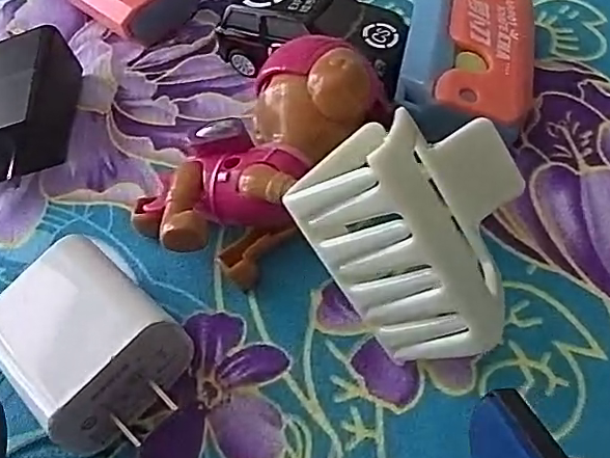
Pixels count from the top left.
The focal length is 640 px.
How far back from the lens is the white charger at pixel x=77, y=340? Estimated at 5.8 in.
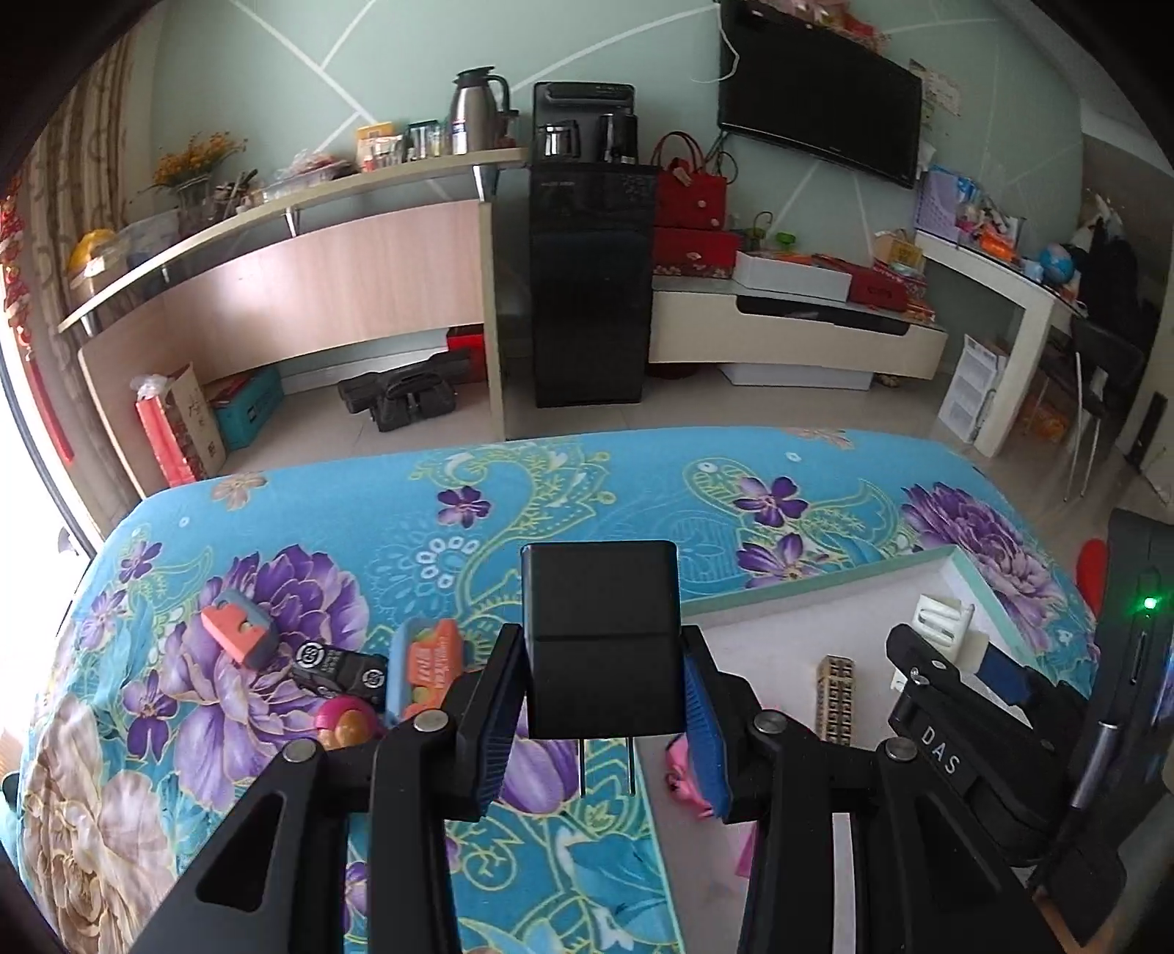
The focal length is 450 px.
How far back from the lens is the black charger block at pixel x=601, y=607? Estimated at 4.2 in.
